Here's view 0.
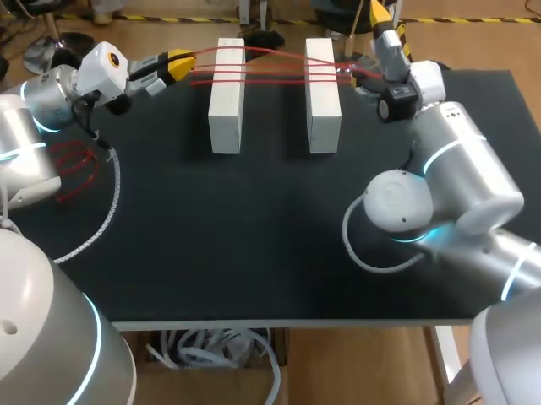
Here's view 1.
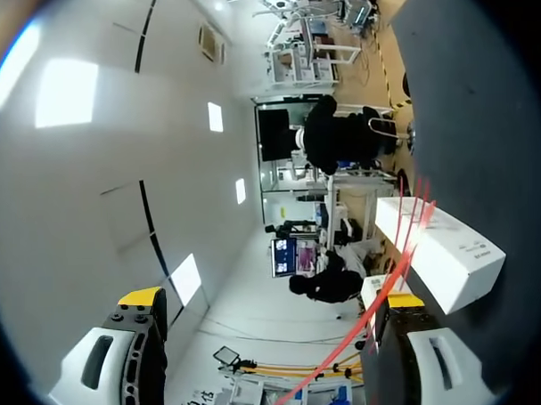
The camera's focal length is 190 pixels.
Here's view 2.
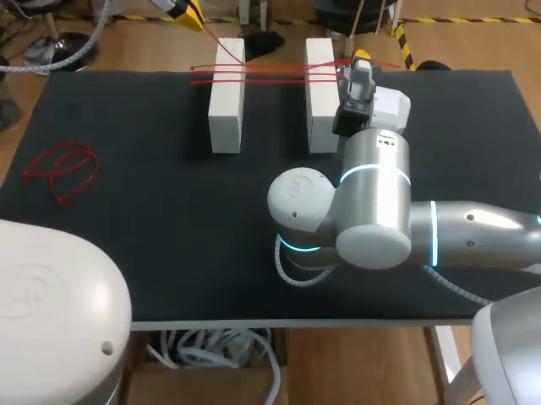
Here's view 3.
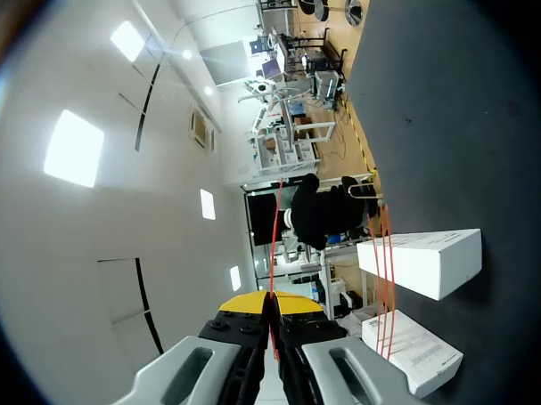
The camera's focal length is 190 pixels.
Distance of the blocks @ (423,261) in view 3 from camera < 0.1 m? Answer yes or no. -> No.
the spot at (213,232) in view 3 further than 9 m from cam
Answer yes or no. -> No.
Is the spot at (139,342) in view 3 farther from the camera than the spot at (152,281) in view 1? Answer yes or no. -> No.
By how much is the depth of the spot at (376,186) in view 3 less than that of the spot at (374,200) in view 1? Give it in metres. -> 0.40
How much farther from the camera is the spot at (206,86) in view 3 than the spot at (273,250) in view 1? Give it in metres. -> 1.55
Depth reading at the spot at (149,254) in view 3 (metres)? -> 1.80
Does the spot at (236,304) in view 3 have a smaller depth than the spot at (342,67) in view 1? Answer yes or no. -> Yes.
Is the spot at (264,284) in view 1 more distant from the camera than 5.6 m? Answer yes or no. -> No.
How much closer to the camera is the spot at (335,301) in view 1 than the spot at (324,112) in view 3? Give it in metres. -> 1.42
